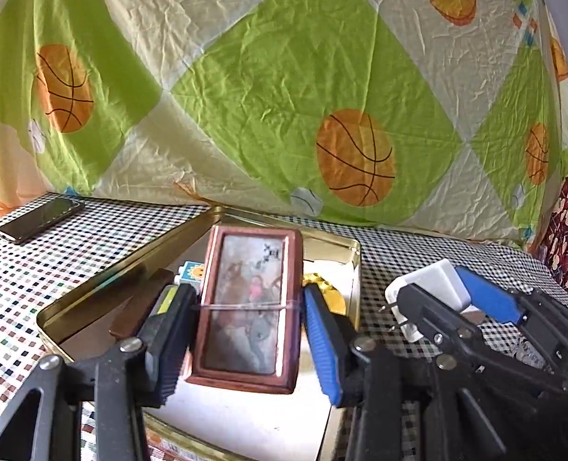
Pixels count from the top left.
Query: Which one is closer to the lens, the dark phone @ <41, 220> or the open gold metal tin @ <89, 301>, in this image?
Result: open gold metal tin
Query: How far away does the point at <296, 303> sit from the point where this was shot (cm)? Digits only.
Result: 11.1
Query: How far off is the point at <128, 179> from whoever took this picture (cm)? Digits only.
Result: 41.6
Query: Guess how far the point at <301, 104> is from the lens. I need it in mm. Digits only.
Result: 399
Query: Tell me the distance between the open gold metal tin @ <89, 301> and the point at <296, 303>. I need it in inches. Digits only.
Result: 6.7
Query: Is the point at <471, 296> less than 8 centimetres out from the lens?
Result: nope
